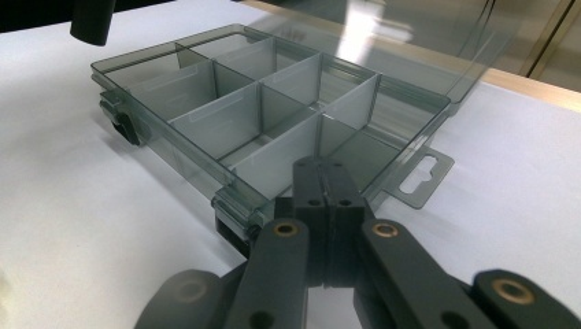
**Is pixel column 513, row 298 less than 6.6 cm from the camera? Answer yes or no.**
Yes

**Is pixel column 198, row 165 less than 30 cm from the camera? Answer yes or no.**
Yes

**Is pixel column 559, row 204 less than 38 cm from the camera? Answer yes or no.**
Yes

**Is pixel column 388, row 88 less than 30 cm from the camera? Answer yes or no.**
Yes

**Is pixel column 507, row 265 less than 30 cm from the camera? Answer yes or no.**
Yes

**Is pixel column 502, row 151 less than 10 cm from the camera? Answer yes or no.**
No

